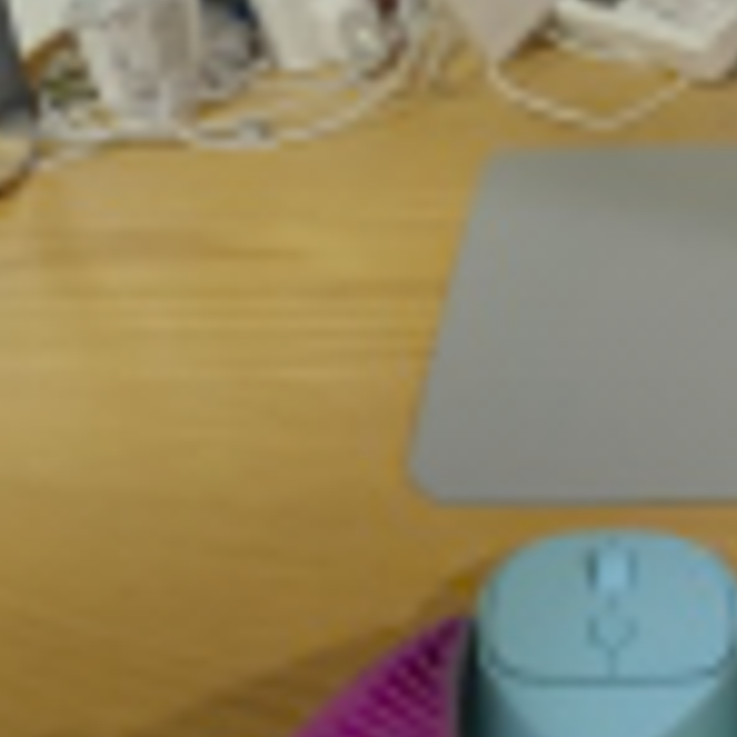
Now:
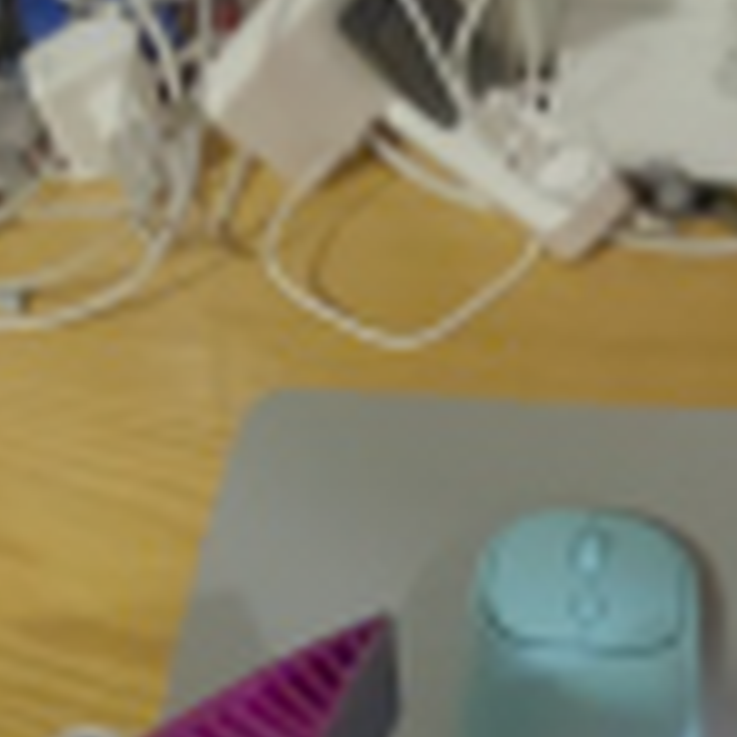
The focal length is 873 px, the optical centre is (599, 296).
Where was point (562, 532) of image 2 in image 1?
moved
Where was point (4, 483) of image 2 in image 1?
[274, 222]
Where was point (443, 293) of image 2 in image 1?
[624, 103]
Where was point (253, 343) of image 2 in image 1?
[482, 133]
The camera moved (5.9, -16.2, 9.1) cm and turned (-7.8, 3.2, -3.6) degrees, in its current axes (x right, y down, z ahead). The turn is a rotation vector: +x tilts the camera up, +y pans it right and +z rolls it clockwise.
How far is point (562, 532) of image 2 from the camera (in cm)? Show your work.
Match in image 1: it moved, so can't triangulate
Depth by eye ≈ 24.2 cm
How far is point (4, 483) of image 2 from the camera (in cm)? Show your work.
Match in image 1: (274, 222)
Lens distortion: too large to triangulate
Depth by eye ≈ 26.2 cm
